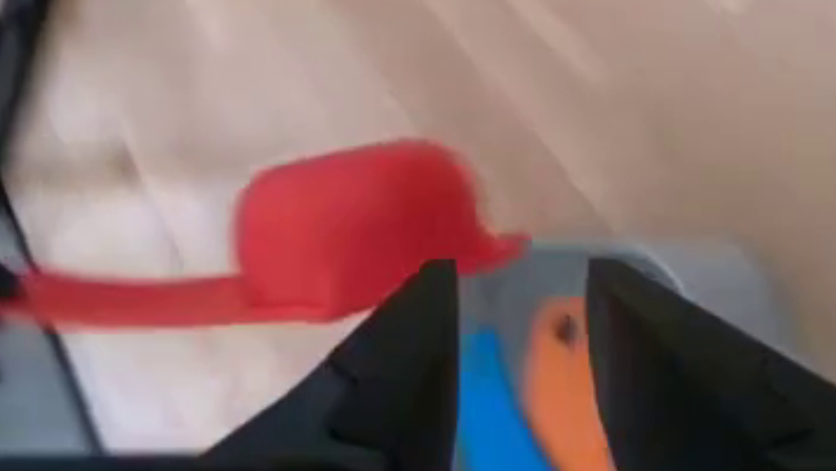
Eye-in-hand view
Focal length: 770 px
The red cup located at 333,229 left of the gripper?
Yes.
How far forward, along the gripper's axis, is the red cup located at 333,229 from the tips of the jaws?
6.7 centimeters ahead.
